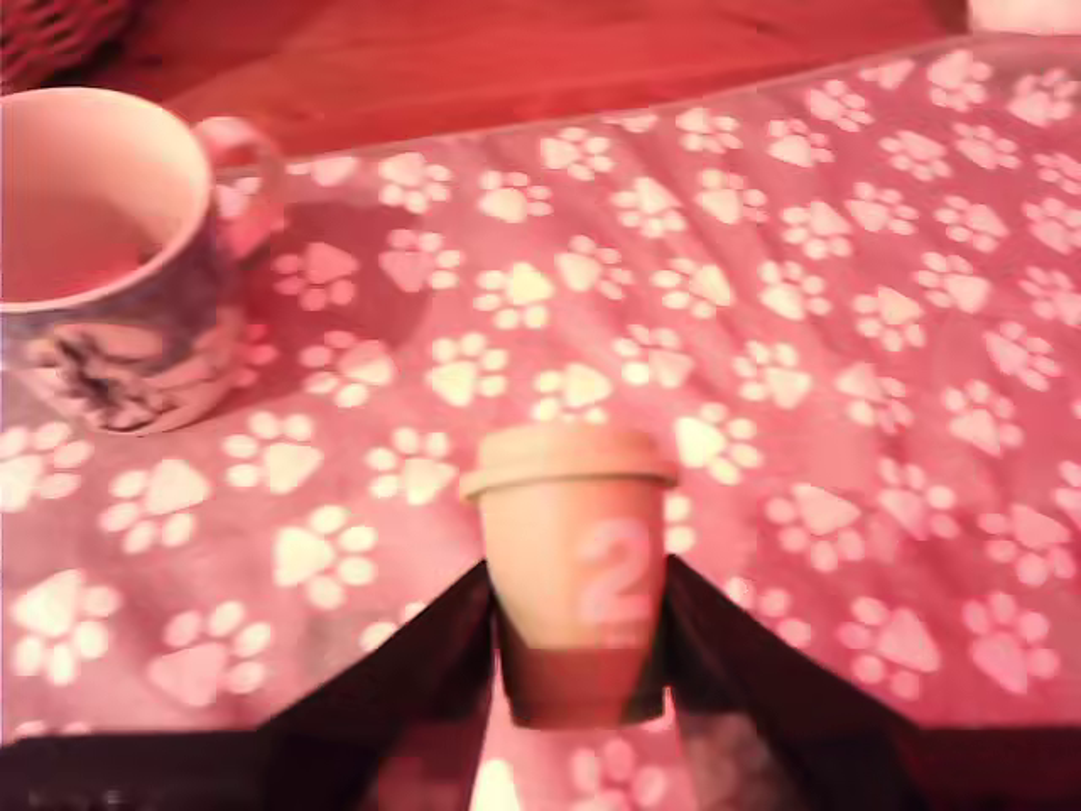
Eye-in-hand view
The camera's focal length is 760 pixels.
Q1. Please, the length of the coffee capsule at x=570, y=566 in metres? Roughly is fine. Number only.
A1. 0.04

Q2. The coffee capsule at x=570, y=566 less wide than 0.015 m? Reply YES or NO.
A2. NO

Q3. please estimate depth for the cup at x=107, y=255
(in metres) Roughly is fine. Number only.
A3. 0.27

